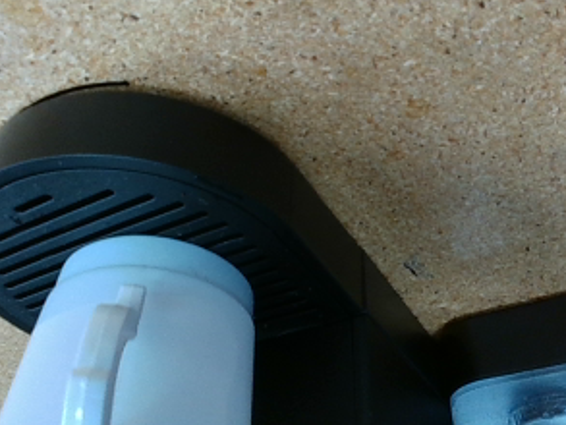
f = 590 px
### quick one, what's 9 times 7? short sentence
9 times 7 is 63.

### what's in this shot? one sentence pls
A white mug is at a black slotted tray on a speckled tan surface, with part of a silvery object at the lower right.

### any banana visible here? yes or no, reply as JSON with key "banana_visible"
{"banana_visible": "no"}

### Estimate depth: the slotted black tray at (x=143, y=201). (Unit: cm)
16.2 cm

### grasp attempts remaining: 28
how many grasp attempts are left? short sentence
There are 28 grasp attempts left.

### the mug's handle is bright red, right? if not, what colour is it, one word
White

